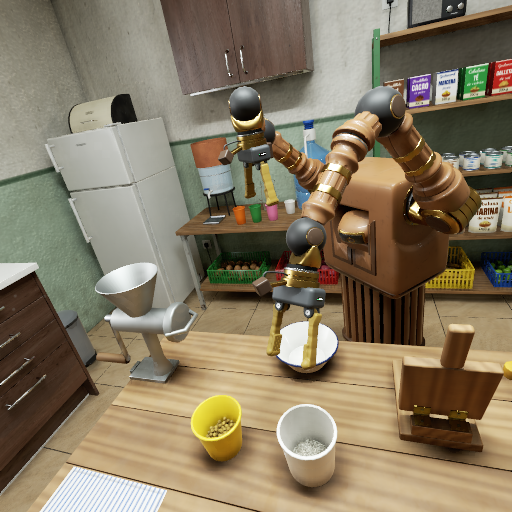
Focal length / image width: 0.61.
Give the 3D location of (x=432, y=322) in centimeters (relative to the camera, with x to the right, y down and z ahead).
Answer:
(111.9, 42.2, 202.5)

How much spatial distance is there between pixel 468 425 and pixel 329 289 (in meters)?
1.617

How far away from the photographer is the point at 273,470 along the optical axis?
0.622 metres

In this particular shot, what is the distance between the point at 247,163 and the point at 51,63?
2449 mm

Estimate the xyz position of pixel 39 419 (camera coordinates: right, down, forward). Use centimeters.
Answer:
(-108.4, 81.8, 159.8)

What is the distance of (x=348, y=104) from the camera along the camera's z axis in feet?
6.888

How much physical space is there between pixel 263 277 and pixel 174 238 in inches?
85.58

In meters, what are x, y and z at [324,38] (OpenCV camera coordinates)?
(0.423, -1.344, 1.974)

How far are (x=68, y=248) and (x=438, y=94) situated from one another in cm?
261.7

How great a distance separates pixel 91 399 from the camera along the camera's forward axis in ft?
6.313

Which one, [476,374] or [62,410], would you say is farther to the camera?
[62,410]

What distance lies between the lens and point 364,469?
0.596m

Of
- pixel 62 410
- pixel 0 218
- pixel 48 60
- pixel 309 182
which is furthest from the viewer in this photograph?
pixel 48 60

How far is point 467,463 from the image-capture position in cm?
57.7

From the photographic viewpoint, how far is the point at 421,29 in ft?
4.970

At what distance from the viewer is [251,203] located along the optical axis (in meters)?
2.621

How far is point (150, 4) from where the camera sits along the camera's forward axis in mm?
2162

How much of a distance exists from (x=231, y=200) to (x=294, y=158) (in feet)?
5.397

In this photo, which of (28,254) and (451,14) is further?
(28,254)

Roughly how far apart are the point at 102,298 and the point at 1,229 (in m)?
0.954

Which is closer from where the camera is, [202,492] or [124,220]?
[202,492]

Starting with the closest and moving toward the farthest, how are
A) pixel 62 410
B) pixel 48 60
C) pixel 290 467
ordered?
pixel 290 467 < pixel 62 410 < pixel 48 60

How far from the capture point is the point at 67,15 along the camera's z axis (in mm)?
2351
